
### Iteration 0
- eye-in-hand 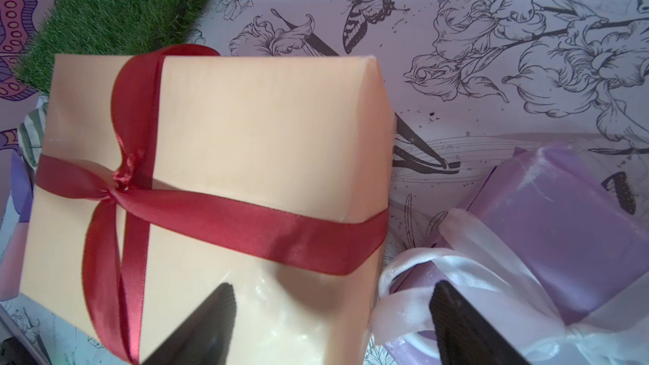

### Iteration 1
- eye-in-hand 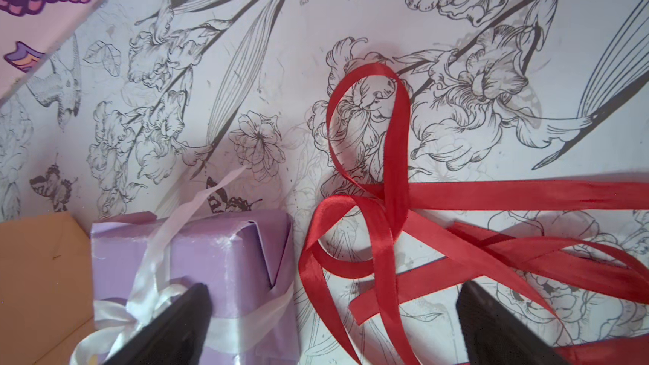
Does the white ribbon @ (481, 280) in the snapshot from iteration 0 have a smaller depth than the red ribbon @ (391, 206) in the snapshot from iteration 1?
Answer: yes
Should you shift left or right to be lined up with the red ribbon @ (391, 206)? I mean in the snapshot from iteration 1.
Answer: right
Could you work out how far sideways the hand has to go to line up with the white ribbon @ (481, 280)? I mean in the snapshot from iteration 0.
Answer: 2.8 inches right
